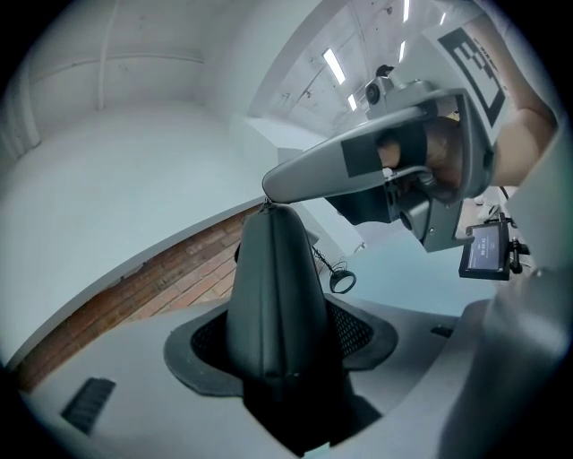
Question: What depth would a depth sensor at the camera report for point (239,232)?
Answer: ~889 mm.

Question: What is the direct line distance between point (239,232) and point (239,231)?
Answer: ~7 mm.

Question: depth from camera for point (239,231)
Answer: ~892 mm.

